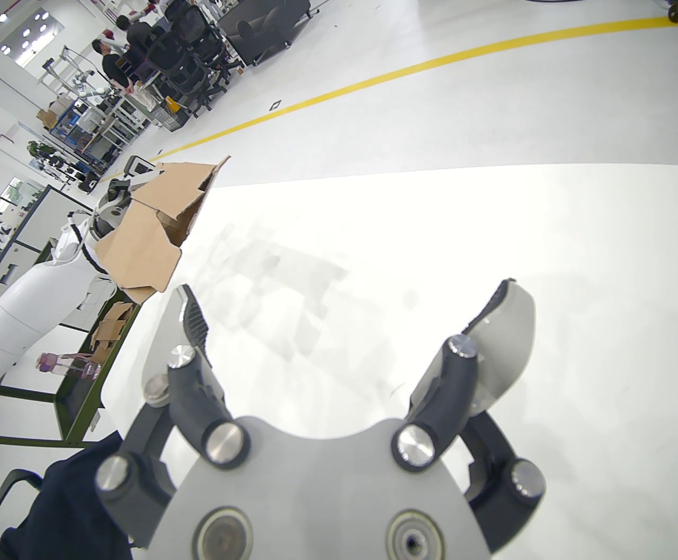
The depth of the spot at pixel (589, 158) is 80.3 cm.
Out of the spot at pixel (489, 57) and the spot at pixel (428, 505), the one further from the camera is the spot at pixel (489, 57).
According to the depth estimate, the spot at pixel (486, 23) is 143.3 cm from the camera.
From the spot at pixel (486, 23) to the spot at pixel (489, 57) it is 41.7 cm.
